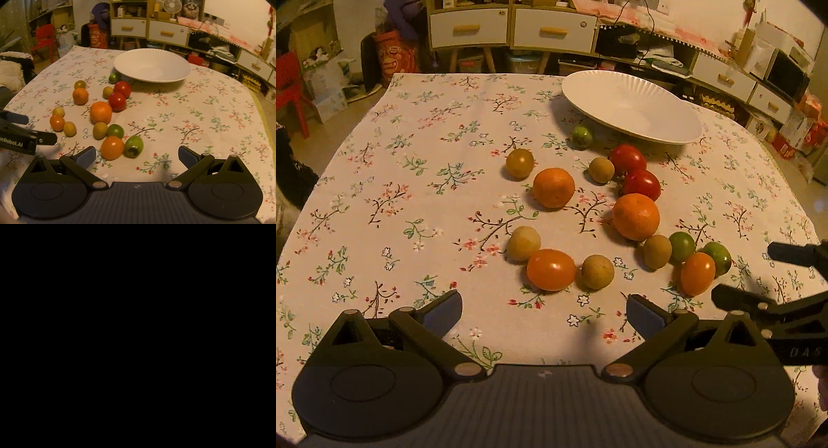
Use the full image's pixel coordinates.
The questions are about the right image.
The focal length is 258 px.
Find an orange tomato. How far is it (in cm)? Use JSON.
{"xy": [551, 269], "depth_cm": 17.7}
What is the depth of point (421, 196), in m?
0.228
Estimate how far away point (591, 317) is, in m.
0.182
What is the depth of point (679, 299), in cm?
19.2
